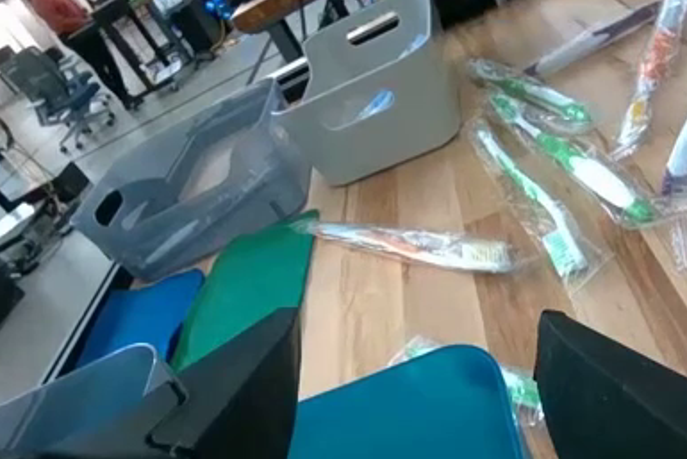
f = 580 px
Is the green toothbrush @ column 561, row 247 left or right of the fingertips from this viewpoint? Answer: right
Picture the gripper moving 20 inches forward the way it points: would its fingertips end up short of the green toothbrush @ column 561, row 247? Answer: Nope
